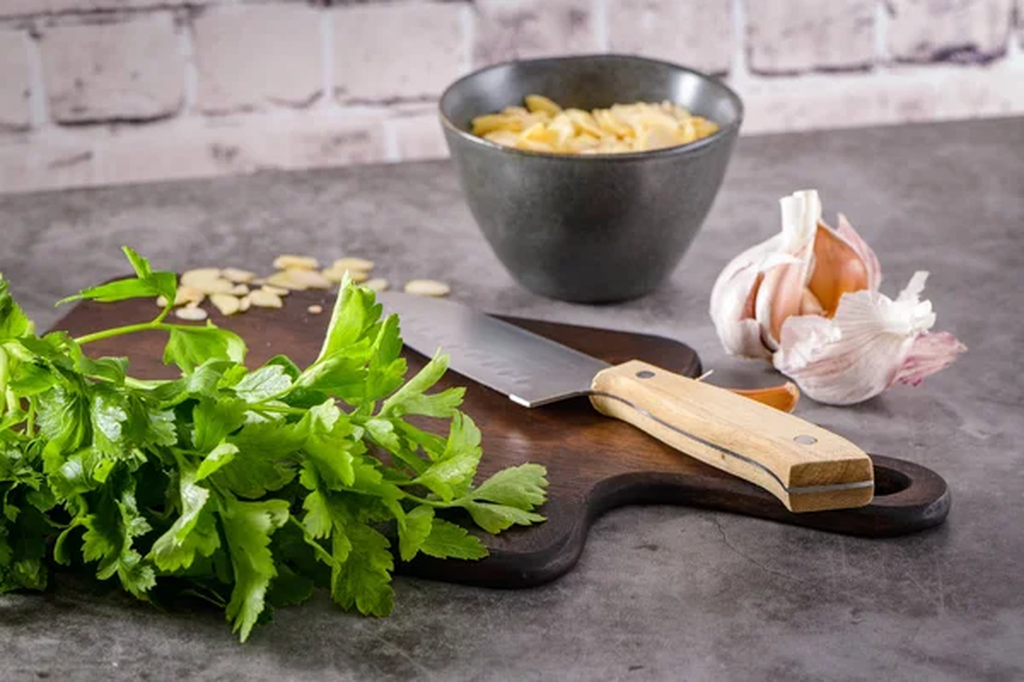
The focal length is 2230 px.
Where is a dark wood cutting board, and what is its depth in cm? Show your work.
Location: (553, 442)
Edges: (55, 326), (936, 524)
Span in pixels = sqrt((936 - 55)**2 + (524 - 326)**2) = 903 px
Real span ~ 35.9 cm
Depth = focal length * real span / span in pixels = 2230 * 35.9 / 903 = 88.7 cm
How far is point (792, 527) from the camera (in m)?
0.871
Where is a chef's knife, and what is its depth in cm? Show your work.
Location: (645, 403)
Edges: (379, 297), (871, 488)
Span in pixels = sqrt((871 - 379)**2 + (488 - 297)**2) = 528 px
Real span ~ 21.2 cm
Depth = focal length * real span / span in pixels = 2230 * 21.2 / 528 = 89.5 cm
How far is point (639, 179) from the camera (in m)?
1.020
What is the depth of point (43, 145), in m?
1.335
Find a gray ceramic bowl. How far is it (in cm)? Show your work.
Location: (591, 195)
Edges: (458, 167), (721, 181)
Span in pixels = sqrt((721 - 458)**2 + (181 - 167)**2) = 263 px
Real span ~ 12.3 cm
Depth = focal length * real span / span in pixels = 2230 * 12.3 / 263 = 104.3 cm
